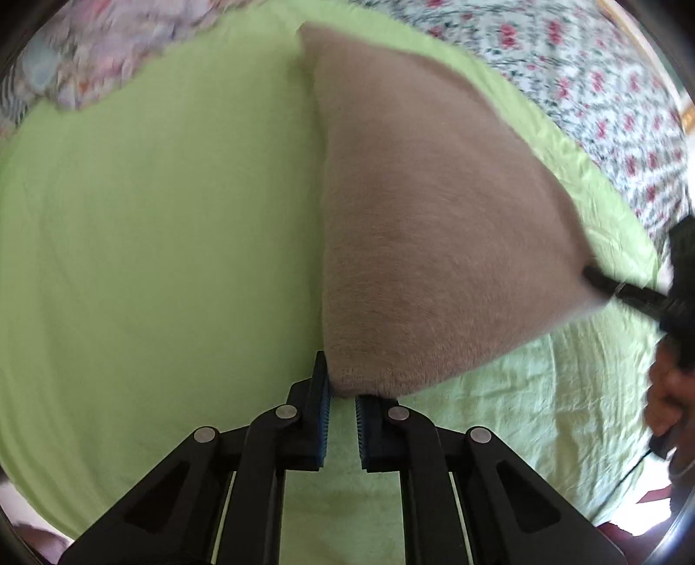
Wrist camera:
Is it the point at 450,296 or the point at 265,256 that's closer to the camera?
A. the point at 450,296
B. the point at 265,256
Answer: A
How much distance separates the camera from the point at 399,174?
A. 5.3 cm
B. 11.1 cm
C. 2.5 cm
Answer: B
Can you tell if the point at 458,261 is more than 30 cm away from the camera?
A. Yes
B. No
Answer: B
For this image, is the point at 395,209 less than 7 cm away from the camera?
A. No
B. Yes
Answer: A
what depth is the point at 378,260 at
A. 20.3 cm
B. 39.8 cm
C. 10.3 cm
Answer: C
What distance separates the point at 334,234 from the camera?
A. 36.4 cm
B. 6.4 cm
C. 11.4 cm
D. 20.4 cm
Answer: C
